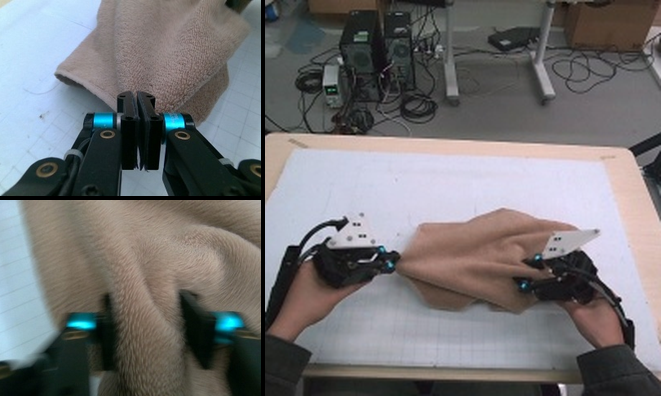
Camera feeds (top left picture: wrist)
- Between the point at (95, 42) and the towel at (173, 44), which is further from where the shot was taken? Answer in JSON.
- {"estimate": "point at (95, 42)"}
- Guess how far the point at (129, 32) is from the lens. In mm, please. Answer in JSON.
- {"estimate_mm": 171}
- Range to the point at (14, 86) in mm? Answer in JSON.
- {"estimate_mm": 231}
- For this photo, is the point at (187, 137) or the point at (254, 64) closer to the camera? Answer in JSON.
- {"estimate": "point at (187, 137)"}
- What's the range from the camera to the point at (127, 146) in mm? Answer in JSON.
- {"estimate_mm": 81}
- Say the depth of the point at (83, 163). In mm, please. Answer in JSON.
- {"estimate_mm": 56}
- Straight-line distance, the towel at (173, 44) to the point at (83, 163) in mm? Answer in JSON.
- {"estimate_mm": 143}
